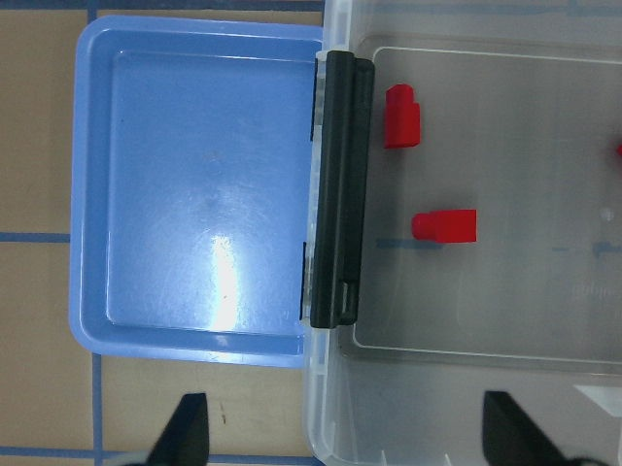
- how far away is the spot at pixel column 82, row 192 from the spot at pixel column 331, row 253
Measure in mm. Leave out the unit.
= 287
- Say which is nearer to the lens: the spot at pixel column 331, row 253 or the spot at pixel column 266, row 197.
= spot at pixel column 331, row 253
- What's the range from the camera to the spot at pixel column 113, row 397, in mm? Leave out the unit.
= 481
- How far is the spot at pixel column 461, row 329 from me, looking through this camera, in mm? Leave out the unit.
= 470
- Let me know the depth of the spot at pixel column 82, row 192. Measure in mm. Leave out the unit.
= 441
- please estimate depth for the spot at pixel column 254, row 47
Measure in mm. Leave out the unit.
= 440
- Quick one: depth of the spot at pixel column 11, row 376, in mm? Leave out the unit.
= 483
